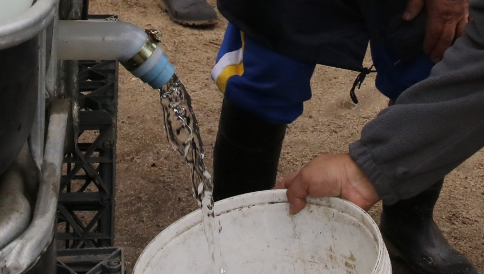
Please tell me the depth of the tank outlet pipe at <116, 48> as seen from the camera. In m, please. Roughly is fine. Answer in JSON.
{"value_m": 1.5}
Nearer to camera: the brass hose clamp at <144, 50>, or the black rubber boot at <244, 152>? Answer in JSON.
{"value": "brass hose clamp"}
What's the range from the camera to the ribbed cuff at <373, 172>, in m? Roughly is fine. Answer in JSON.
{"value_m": 1.5}
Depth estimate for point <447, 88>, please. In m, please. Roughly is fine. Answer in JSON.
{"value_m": 1.5}
